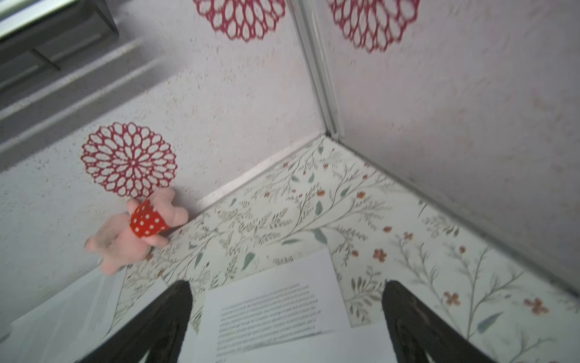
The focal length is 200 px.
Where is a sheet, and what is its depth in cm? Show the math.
Pixel: (285, 304)
Opposite edges: (200, 325), (339, 288)
Apparent size = √((339 - 200)² + (325 - 288)²) = 144 px
True size ≈ 21.0 cm
Depth = focal length × true size / apparent size = 200 × 21.0 / 144 = 29.2 cm
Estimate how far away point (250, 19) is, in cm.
41.5
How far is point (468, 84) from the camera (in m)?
0.23
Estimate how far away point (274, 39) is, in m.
0.45
